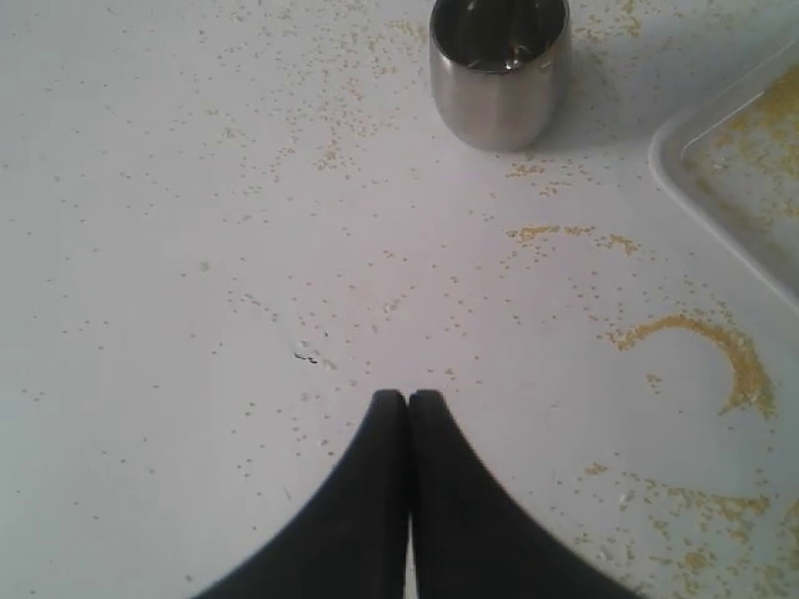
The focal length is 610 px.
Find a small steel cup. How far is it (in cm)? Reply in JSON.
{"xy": [501, 53], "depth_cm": 35.1}
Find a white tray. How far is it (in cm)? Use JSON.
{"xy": [725, 156], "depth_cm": 33.3}
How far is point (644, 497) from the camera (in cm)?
27.9
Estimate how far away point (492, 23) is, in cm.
33.5
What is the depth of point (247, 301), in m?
0.35
